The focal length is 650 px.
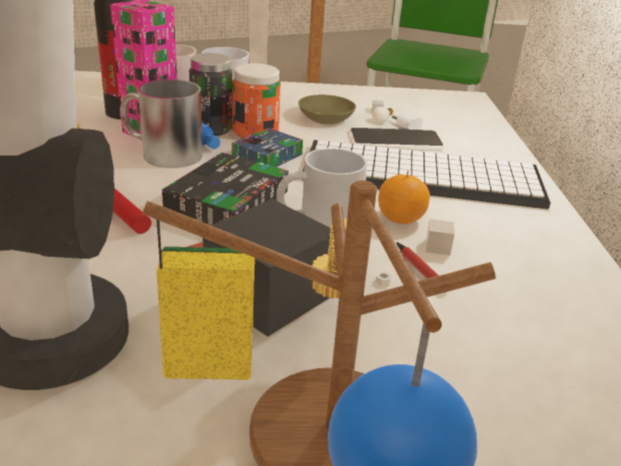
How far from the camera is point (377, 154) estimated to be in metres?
1.017

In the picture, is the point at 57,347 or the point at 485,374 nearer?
the point at 57,347

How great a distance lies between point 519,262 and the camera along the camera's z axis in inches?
31.66

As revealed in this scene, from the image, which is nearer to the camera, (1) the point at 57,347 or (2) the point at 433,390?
(2) the point at 433,390

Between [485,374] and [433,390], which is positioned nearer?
[433,390]

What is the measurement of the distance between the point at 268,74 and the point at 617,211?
56.3 cm

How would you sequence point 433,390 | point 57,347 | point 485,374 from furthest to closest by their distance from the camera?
point 485,374 → point 57,347 → point 433,390

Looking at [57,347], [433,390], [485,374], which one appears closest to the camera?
[433,390]

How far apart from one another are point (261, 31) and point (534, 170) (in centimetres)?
161.8

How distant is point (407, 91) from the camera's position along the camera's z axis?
1345mm

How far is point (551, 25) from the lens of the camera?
1.196 metres

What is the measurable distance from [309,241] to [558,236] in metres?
0.392

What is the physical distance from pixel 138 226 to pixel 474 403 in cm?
44.4

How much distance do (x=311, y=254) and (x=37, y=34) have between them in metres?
0.314

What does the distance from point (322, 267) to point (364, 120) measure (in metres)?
0.637

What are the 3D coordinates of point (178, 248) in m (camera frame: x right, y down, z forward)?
(-0.096, 0.011, 0.474)

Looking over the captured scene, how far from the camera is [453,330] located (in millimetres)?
681

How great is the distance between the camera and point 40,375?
56.2 cm

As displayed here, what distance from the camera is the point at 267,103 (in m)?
1.047

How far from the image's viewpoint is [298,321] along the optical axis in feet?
2.226

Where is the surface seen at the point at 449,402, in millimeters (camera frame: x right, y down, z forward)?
(59, 72, 277)

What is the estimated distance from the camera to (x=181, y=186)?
0.848m

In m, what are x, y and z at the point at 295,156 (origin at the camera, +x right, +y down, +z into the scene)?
(-0.024, -0.120, 1.025)
